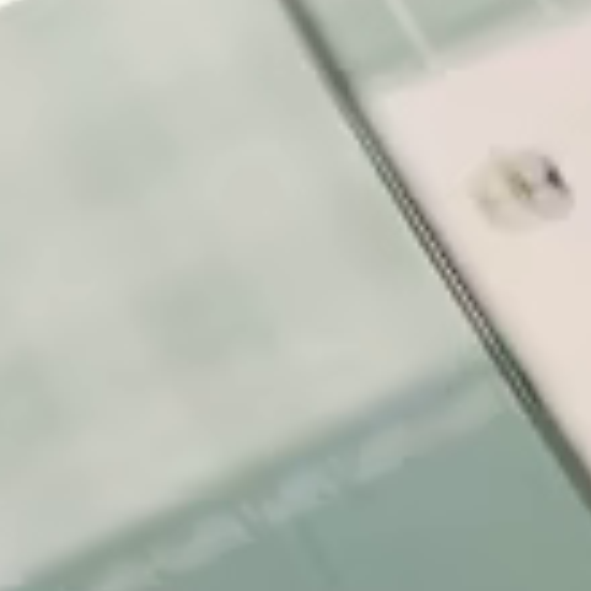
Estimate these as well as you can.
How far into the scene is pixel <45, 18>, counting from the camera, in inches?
20.2 in.
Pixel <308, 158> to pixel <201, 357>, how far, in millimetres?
91 mm.
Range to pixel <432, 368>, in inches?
18.4 in.
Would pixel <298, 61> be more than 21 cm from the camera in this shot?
Yes.
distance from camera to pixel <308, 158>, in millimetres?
497 mm.
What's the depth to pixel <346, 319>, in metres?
0.473 m.
